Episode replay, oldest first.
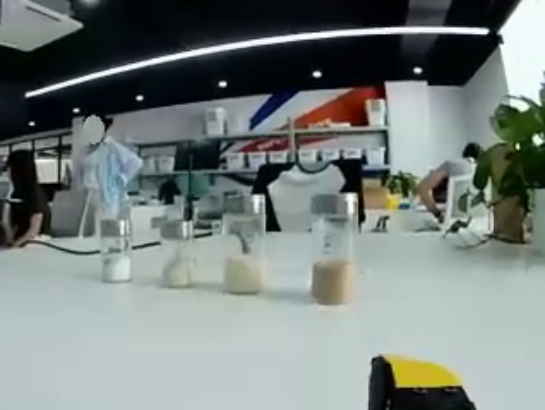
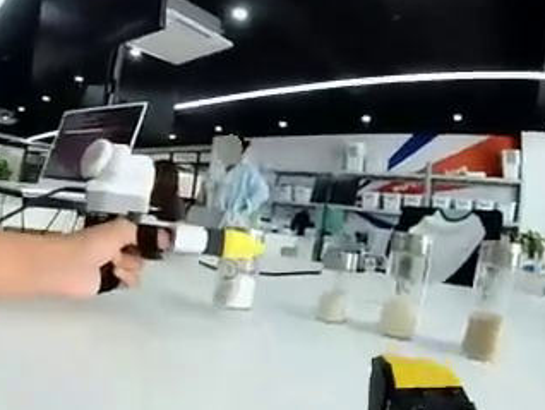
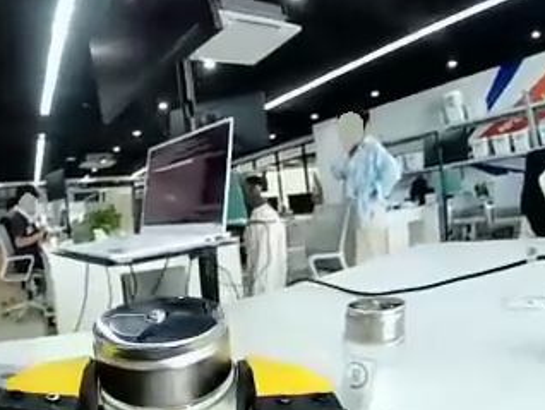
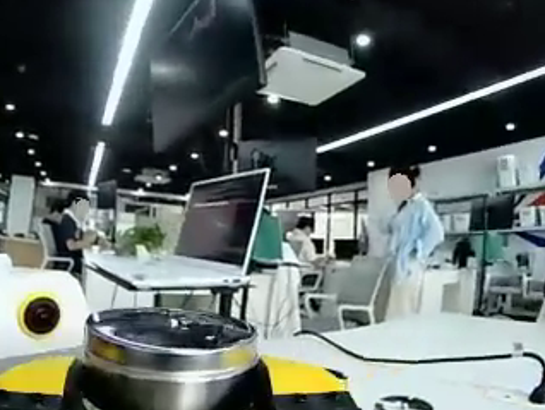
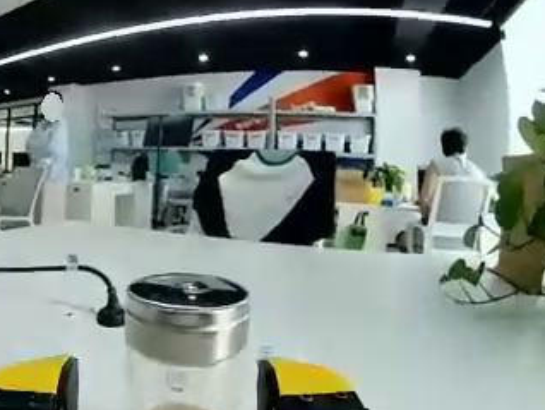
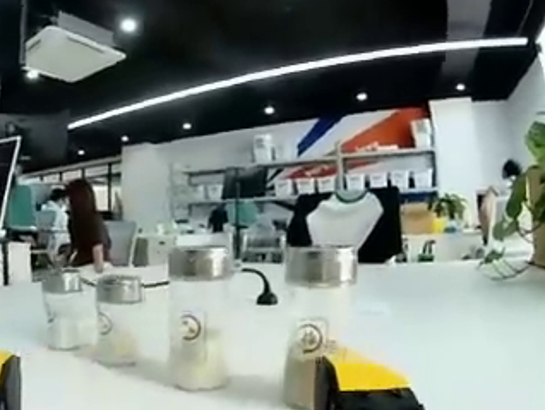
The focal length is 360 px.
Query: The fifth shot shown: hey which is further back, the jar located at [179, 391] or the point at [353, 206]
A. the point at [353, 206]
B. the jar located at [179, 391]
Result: A
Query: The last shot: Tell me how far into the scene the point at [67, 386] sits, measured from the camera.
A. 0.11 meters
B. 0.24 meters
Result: B
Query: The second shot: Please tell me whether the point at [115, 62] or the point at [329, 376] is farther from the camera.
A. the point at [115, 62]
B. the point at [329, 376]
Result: A
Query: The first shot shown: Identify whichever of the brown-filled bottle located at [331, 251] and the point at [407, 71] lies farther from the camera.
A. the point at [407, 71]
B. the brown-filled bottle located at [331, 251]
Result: A
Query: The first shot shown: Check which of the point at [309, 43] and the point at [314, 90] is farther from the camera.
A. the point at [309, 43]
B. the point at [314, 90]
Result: B
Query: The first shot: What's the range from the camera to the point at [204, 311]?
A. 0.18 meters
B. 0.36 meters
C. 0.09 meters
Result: B
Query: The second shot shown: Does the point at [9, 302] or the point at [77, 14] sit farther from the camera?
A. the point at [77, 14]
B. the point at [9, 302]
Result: A
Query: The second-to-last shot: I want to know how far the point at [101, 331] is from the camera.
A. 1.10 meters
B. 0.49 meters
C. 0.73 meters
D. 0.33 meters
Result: D
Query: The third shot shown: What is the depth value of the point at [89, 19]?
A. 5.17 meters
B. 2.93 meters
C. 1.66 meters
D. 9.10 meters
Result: B
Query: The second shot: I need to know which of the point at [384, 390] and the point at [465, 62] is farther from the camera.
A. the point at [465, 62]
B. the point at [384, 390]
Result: A
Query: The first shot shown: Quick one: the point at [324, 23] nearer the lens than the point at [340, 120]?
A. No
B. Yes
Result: B
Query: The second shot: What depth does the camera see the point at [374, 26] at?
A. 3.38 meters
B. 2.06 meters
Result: A
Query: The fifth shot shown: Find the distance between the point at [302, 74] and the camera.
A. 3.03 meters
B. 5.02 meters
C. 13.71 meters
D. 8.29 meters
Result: B
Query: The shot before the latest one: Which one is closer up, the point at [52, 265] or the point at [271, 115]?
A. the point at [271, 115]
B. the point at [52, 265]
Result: B
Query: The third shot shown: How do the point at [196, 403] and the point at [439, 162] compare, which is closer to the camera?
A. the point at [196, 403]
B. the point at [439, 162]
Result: A
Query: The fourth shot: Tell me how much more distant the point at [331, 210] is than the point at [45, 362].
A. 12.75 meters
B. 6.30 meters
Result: B
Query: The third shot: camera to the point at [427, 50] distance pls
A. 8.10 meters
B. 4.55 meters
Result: B
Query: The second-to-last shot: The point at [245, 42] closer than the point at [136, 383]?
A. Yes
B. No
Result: B
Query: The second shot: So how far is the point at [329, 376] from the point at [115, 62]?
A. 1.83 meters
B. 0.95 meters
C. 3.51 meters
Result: B
